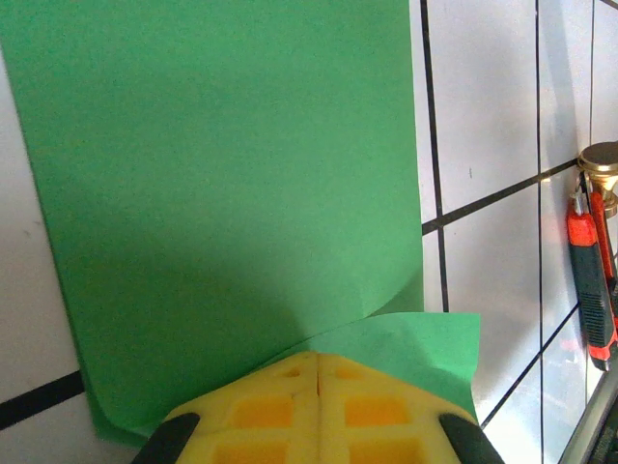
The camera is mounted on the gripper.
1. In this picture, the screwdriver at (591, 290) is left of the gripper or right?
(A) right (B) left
(A) right
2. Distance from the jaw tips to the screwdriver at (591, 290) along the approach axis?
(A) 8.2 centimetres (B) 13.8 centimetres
(B) 13.8 centimetres
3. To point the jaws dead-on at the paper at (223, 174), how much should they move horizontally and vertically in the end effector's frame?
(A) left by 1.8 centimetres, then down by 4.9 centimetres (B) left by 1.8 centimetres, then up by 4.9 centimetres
(B) left by 1.8 centimetres, then up by 4.9 centimetres
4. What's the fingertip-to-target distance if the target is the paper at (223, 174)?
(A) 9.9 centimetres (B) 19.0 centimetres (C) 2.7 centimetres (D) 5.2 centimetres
(D) 5.2 centimetres
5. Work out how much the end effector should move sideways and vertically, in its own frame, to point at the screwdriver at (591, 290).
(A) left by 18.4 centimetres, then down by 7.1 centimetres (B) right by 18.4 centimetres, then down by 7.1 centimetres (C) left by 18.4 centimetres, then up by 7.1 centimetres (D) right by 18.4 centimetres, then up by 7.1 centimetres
(B) right by 18.4 centimetres, then down by 7.1 centimetres
